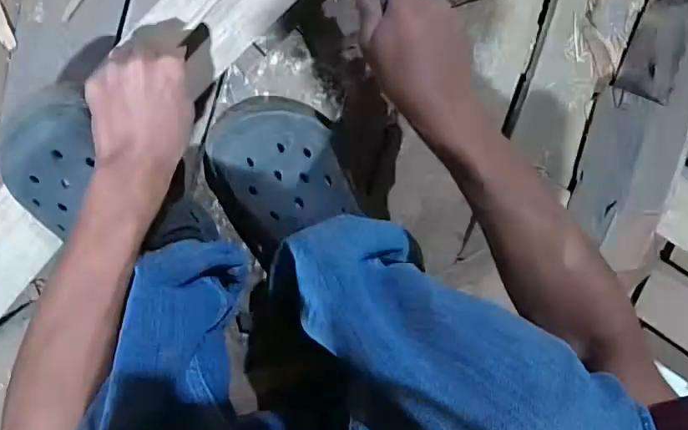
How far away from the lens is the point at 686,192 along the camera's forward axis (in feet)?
2.091

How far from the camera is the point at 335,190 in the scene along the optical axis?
0.485 metres

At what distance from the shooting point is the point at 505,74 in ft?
1.812

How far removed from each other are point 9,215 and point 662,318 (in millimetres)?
871

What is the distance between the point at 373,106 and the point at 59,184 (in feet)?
1.036

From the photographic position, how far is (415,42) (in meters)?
0.352

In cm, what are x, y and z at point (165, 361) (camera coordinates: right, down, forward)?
(-9.7, 8.4, 26.8)

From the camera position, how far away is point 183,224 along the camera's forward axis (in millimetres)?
430

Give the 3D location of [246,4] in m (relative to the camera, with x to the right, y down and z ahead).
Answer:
(-0.080, -0.177, 0.401)

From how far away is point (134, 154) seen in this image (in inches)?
12.88

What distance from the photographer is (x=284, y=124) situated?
0.468 meters

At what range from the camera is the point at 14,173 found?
12.74 inches

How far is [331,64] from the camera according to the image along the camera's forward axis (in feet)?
1.614

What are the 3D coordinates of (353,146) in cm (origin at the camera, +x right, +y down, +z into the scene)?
(1.0, -7.1, 53.0)
